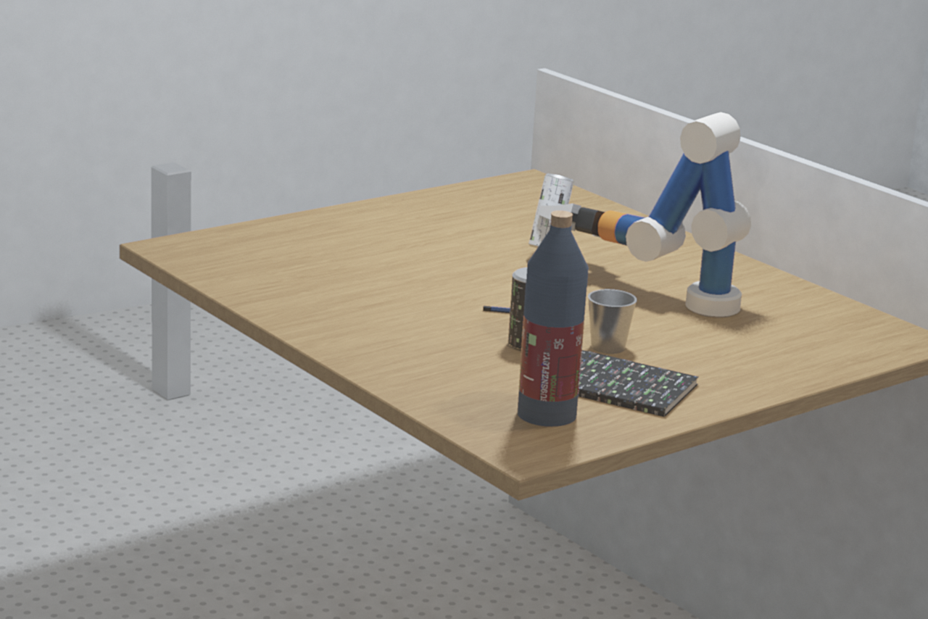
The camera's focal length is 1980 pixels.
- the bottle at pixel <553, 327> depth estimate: 282 cm
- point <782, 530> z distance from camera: 369 cm
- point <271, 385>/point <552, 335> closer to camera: point <552, 335>
